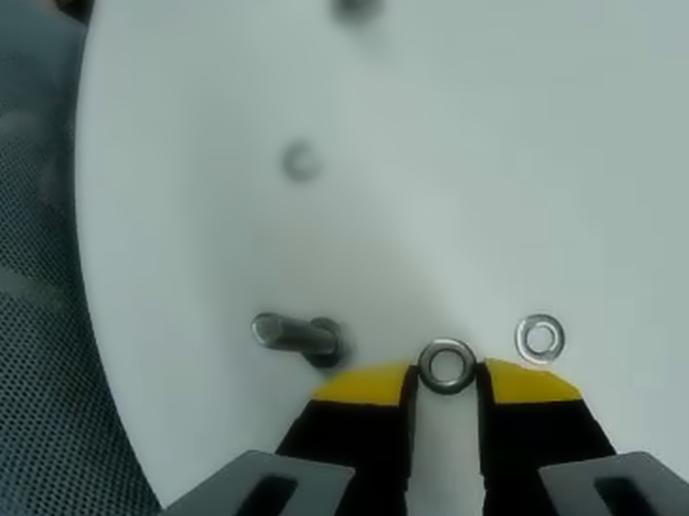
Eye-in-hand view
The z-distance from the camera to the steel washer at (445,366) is 14.1 cm.
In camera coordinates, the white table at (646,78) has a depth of 15.7 cm.
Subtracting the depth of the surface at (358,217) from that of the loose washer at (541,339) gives -2.9 cm.
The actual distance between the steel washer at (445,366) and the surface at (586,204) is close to 9.3 cm.
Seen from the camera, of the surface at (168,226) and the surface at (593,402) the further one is the surface at (168,226).
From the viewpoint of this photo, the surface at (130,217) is 19.5 cm away.
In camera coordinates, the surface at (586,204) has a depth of 14.9 cm.
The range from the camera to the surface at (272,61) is 20.5 cm.
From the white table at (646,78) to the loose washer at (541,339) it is 16.0 cm.
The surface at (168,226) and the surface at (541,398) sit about 17.7 cm from each other.
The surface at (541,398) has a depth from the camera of 8.4 cm.
